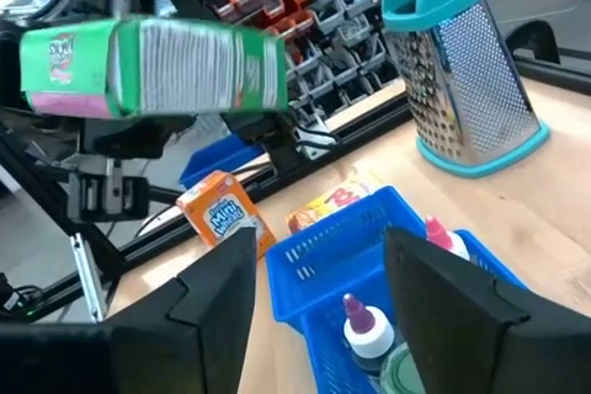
Question: Suppose the orange packet at (217, 205) and the metal grater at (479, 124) swapped spots. In the image, which side of the orange packet at (217, 205) would the metal grater then be on: right or left?
Answer: Left.

Question: With zero at the image's left edge, would a horizontal ruler reading at the orange packet at (217, 205) exceed one at the metal grater?
Answer: No.

